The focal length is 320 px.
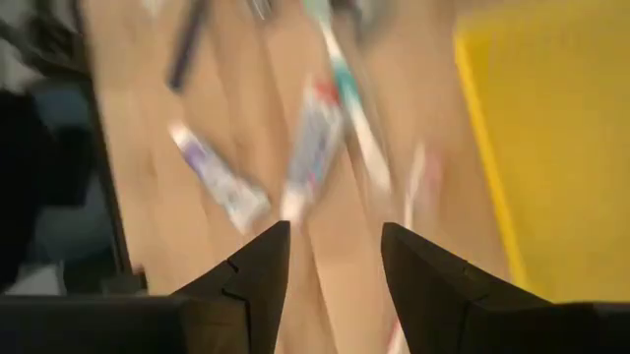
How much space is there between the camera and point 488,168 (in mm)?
194

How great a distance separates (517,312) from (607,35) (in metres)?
0.205

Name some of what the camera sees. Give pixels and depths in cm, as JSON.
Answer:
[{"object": "tube", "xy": [314, 147], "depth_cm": 21.9}, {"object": "toothbrush", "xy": [350, 108], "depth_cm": 22.7}]

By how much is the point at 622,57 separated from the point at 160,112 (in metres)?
0.331

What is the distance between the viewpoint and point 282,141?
0.812 ft

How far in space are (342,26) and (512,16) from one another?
0.107 metres

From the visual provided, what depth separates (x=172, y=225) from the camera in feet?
0.951

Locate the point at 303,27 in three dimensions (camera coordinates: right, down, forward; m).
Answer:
(-0.007, -0.115, 0.240)

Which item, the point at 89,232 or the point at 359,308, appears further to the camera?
the point at 89,232

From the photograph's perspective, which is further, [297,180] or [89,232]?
[89,232]

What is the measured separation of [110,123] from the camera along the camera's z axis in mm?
320

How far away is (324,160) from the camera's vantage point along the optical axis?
0.727 ft

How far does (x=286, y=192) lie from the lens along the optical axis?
0.222m

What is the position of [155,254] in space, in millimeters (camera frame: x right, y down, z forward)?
(-148, 71, 299)

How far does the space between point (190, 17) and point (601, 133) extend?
0.309 m

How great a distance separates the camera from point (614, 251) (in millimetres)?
172

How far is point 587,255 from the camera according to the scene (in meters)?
0.176

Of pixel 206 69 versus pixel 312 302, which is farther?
pixel 206 69
